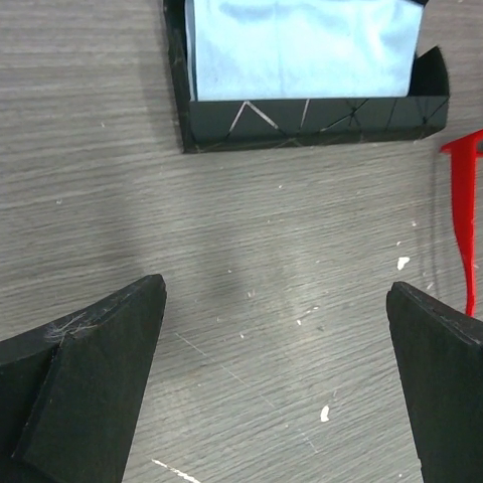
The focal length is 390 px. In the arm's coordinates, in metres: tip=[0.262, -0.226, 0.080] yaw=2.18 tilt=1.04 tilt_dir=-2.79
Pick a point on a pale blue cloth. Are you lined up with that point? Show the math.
Pale blue cloth: pixel (255, 49)
Going straight down, the gripper lands at: (225, 286)
Error right in the picture ~ 0.007 m
Error up in the picture ~ 0.125 m
Picture right, in the arm's axes = (cos(yaw), sin(yaw)) = (cos(2.18), sin(2.18)) = (-0.572, 0.820)
Picture up, in the arm's axes = (-sin(yaw), cos(yaw)) = (-0.820, -0.572)
Move = error right * picture right + error up * picture up = 0.007 * (-0.572, 0.820) + 0.125 * (-0.820, -0.572) = (-0.107, -0.066) m
Target = tip + move = (0.262, -0.226) + (-0.107, -0.066) = (0.155, -0.292) m
Length of the move = sqrt((-0.107)**2 + (-0.066)**2) = 0.126 m
Lined up (within 0.02 m)? 0.126 >= 0.02, so no
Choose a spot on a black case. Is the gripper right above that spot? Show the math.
Black case: pixel (306, 121)
Going straight down, the gripper lands at: (225, 286)
Error right in the picture ~ 0.031 m
Error up in the picture ~ 0.085 m
Picture right, in the arm's axes = (cos(yaw), sin(yaw)) = (cos(2.18), sin(2.18)) = (-0.572, 0.820)
Picture up, in the arm's axes = (-sin(yaw), cos(yaw)) = (-0.820, -0.572)
Move = error right * picture right + error up * picture up = 0.031 * (-0.572, 0.820) + 0.085 * (-0.820, -0.572) = (-0.087, -0.023) m
Target = tip + move = (0.262, -0.226) + (-0.087, -0.023) = (0.175, -0.249) m
Length of the move = sqrt((-0.087)**2 + (-0.023)**2) = 0.090 m
Lined up (within 0.02 m)? 0.090 >= 0.02, so no
